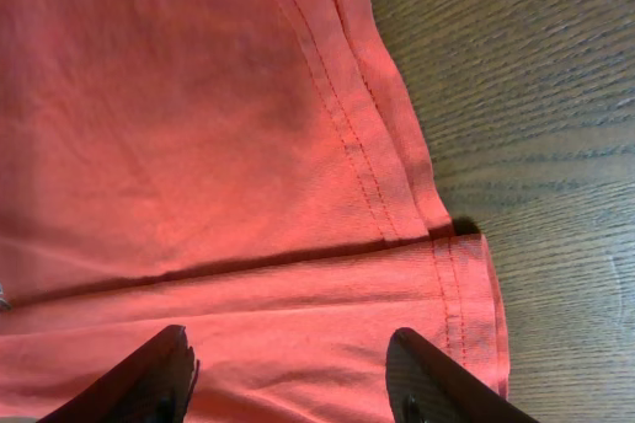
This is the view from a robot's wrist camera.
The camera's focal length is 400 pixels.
<question>Estimate the sideways and vertical offset of the T-shirt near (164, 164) from the gripper's line of sight.</question>
<answer>Adjust 6.4 centimetres left and 0.3 centimetres up.</answer>
<question>How far away along the pointing direction is the T-shirt from the gripper fingertips?</question>
<answer>I'd say 12.2 centimetres.</answer>
